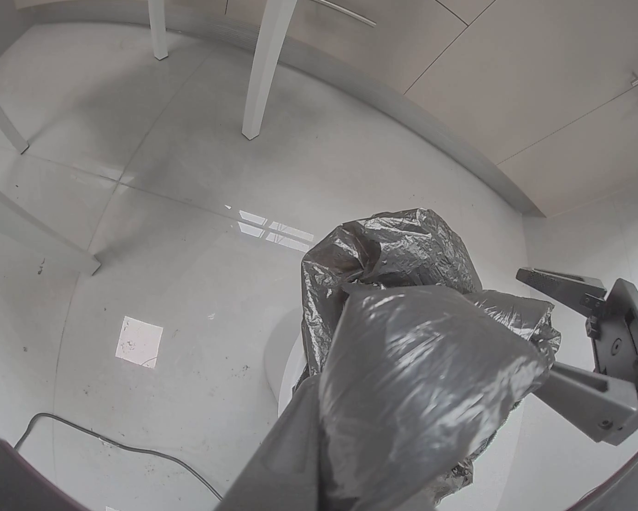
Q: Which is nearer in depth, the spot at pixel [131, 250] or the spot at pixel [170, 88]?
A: spot at pixel [131, 250]
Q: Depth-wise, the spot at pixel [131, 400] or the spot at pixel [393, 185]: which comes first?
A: spot at pixel [131, 400]
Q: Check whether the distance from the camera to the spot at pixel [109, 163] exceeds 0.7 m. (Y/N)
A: N
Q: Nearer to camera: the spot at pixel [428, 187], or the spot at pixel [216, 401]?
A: spot at pixel [216, 401]
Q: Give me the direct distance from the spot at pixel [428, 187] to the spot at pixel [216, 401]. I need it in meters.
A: 0.684
